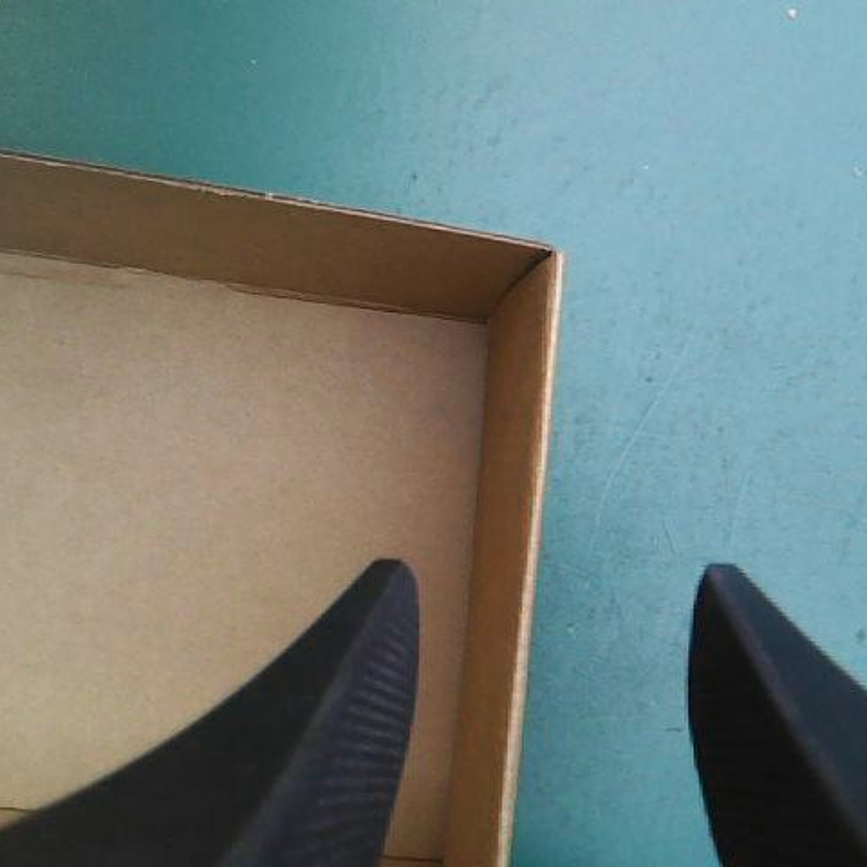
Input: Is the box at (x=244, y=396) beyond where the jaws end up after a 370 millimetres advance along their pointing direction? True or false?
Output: false
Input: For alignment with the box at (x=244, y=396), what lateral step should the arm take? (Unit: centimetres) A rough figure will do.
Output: It's 10 centimetres left.
